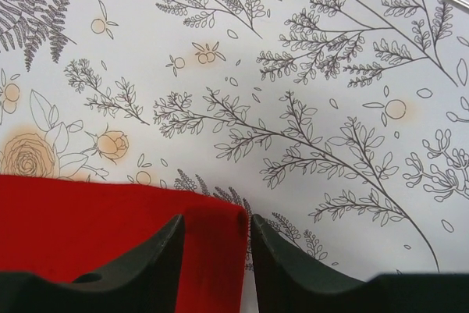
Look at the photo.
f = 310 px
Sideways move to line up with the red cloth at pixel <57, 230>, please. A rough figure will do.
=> left by 9 cm
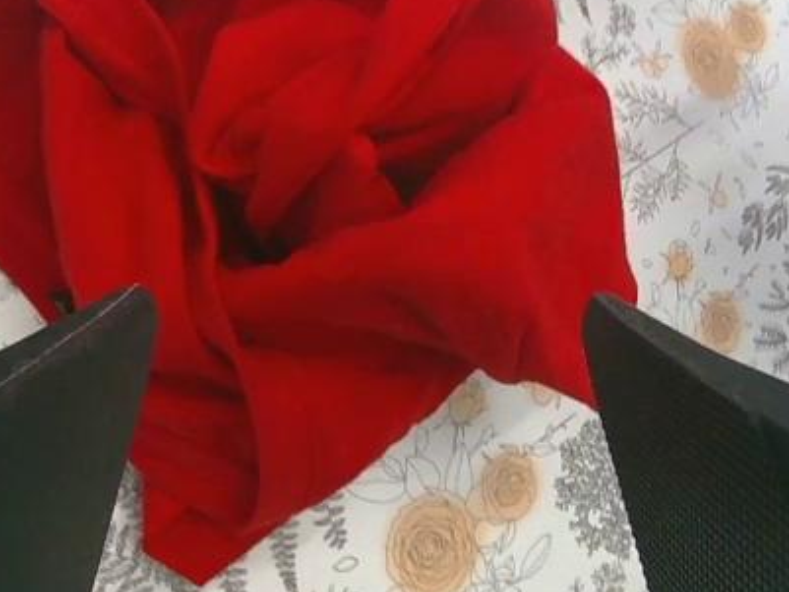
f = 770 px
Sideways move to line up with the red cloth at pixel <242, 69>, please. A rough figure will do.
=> left by 3 cm
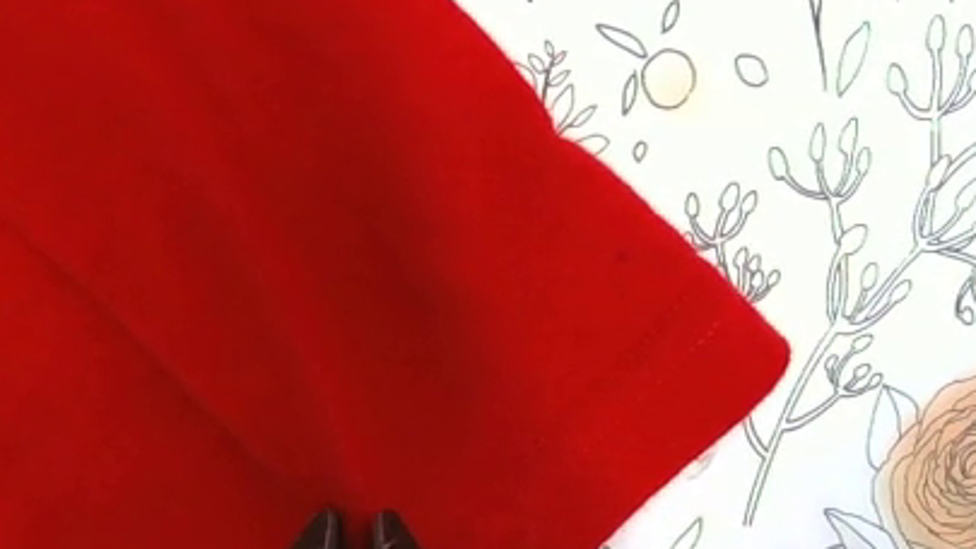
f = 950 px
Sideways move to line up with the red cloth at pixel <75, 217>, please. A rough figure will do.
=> left by 4 cm
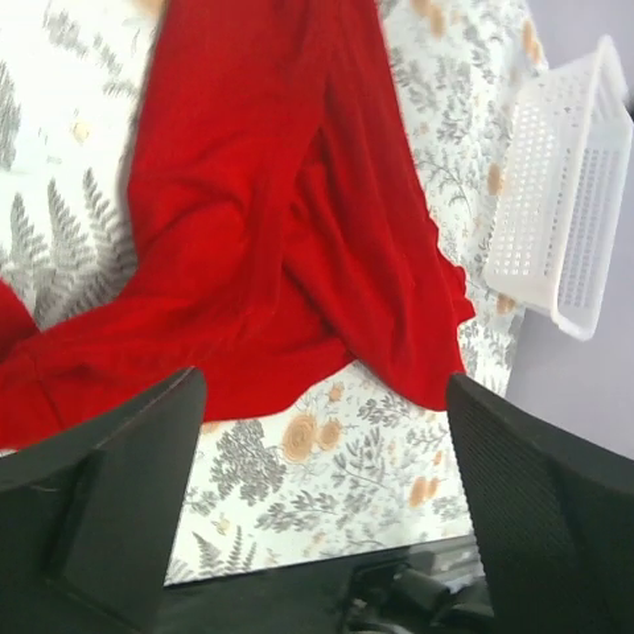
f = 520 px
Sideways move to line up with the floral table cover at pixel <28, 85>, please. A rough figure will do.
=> left by 13 cm
